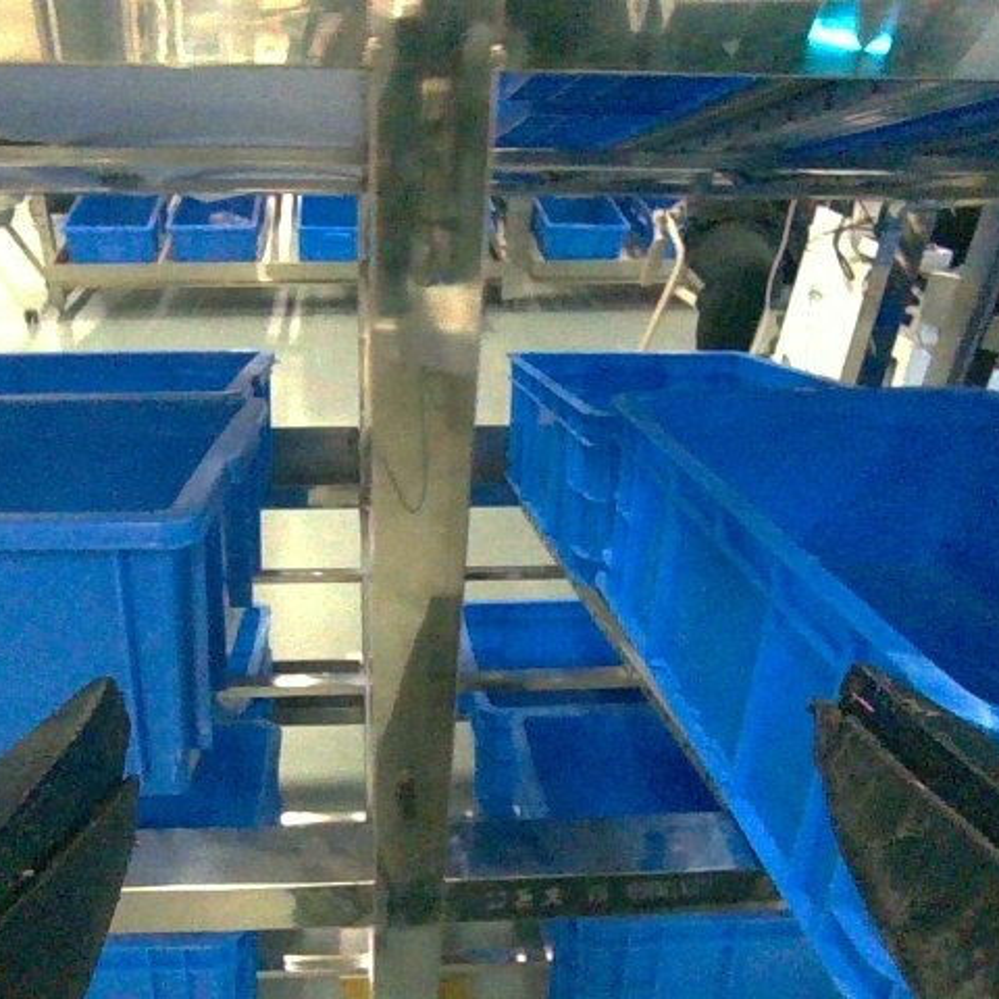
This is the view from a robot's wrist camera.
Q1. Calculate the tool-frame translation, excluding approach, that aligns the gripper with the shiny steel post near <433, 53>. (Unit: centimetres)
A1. 0.1 to the right; 6.4 up

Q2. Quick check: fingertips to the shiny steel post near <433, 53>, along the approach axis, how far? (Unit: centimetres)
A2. 20.5

